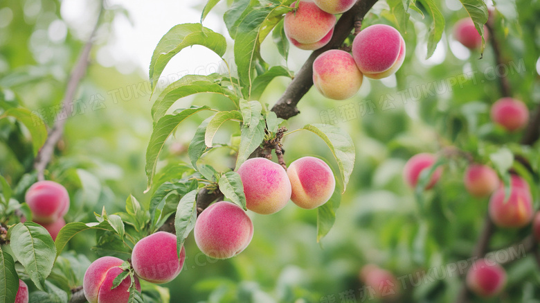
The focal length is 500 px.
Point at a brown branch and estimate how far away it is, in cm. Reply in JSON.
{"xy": [66, 106], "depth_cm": 99.4}
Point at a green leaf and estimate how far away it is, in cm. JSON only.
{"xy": [188, 90], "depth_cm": 57.1}
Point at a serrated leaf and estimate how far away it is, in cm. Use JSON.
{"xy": [163, 136], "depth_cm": 56.8}
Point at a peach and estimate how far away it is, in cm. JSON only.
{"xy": [223, 230], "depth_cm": 56.3}
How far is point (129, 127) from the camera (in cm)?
132.0
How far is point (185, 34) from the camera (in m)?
0.589
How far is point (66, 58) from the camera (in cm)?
127.9
